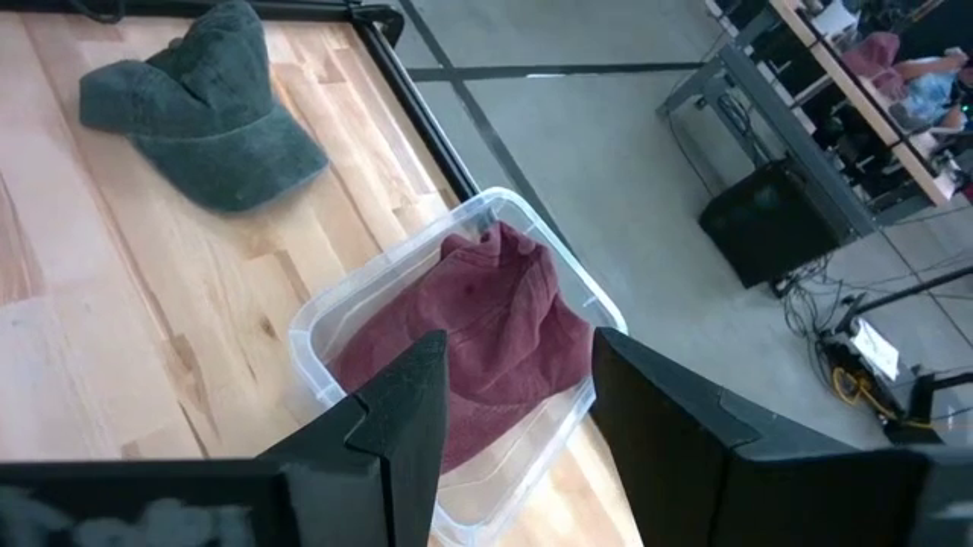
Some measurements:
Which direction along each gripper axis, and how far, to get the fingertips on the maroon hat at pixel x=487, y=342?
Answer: left by 0.9 cm / down by 13.3 cm / forward by 24.5 cm
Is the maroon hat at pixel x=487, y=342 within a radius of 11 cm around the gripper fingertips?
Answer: no
